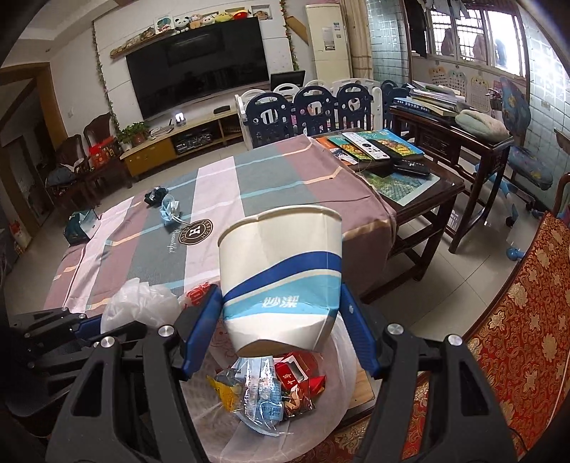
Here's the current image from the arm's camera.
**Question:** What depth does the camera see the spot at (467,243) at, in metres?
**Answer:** 0.814 metres

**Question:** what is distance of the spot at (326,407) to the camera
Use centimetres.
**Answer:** 19.9 centimetres

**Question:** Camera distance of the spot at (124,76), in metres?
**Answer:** 1.621 metres

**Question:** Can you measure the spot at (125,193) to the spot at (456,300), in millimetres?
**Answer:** 2954 millimetres

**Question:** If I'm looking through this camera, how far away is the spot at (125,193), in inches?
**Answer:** 80.1 inches

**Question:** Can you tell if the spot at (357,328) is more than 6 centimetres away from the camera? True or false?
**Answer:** True

